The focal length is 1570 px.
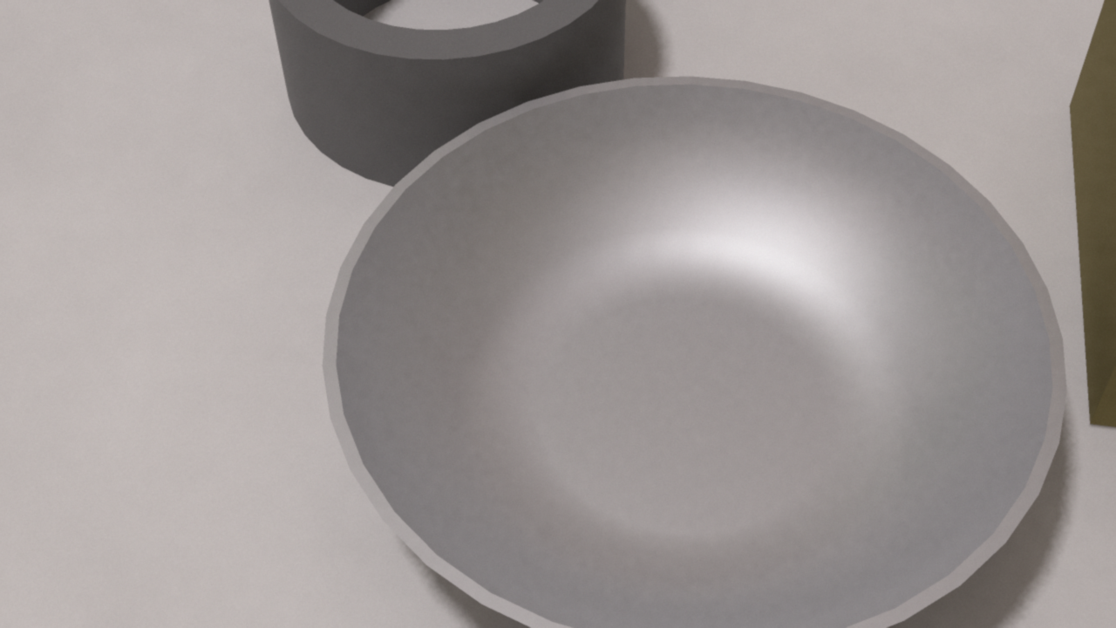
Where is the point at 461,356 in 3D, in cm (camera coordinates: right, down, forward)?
(-2.3, 1.0, 37.9)

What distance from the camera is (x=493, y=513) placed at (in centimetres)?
35.1

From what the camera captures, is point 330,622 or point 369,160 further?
point 369,160

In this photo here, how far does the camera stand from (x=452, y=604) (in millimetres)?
347

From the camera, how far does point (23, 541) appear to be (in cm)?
35.9

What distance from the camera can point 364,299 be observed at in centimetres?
36.3

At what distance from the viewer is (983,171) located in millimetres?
429

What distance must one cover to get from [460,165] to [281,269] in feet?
0.192

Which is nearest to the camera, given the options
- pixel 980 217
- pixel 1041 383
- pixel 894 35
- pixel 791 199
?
pixel 1041 383

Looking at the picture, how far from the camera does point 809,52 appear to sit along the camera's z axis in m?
0.460

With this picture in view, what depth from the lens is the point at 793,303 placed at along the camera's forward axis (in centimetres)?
39.5

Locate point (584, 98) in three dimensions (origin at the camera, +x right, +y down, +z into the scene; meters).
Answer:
(0.007, -0.055, 0.398)

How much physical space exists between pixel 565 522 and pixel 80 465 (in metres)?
0.117

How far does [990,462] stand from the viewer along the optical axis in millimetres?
342

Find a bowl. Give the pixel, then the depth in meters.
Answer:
[694,363], 0.383 meters

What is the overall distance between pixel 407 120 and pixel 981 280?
5.89 inches

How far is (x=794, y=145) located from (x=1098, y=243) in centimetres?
7.9

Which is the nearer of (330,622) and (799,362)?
(330,622)
